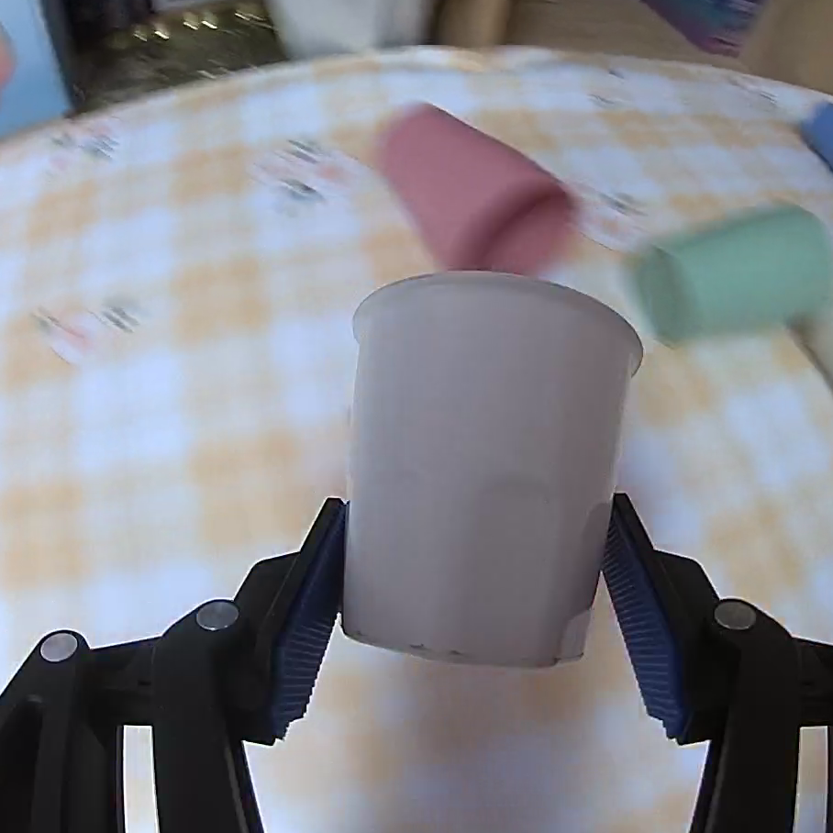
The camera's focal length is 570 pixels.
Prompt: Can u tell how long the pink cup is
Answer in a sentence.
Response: I make the pink cup about 11 cm.

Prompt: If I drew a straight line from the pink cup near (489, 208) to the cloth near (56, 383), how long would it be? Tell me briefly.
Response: Looks like 23 cm.

